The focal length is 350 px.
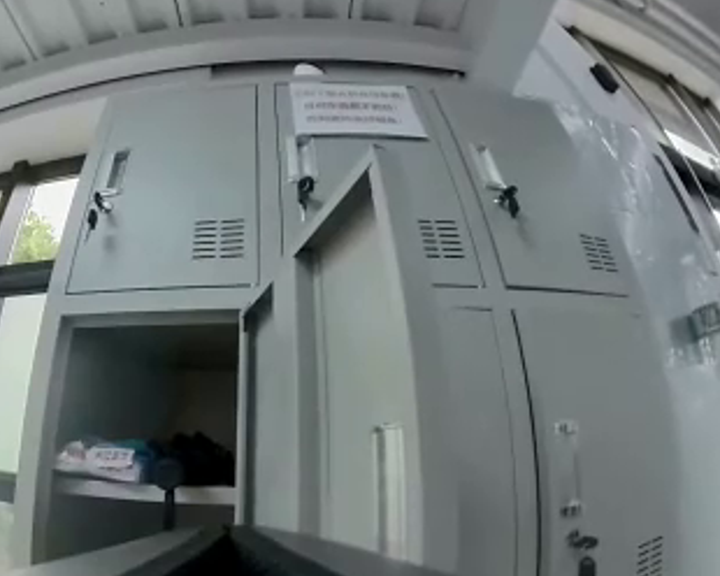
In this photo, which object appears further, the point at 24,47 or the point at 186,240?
the point at 24,47

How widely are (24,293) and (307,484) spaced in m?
1.457

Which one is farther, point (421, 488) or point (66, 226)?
point (66, 226)

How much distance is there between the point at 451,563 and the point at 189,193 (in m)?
0.497

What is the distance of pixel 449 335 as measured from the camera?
0.431m

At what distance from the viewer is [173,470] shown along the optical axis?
285 mm

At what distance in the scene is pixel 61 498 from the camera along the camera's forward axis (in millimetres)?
269

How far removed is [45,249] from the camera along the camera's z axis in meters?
1.104

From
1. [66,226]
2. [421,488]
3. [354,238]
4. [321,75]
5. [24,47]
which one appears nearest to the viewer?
[421,488]

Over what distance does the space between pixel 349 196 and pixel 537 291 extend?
368 millimetres

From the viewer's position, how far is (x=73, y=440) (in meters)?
0.313

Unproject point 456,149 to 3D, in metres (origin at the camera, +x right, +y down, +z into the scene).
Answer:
(0.164, -0.225, 0.597)

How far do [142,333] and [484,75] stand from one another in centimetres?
179.1

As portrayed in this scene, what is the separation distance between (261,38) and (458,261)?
4.472 ft

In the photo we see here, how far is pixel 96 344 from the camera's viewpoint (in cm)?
39.4

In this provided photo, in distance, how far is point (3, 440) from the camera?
0.714m

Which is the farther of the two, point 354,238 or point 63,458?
point 63,458

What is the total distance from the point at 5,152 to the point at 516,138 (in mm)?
2041

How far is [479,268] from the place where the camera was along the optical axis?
0.490m

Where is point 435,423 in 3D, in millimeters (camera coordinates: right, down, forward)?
(34, 56, 148)

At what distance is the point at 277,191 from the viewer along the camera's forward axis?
1.580 feet

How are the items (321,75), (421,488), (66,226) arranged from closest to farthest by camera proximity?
(421,488), (66,226), (321,75)

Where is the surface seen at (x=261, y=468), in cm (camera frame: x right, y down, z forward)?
(-8.8, 17.4, 30.2)
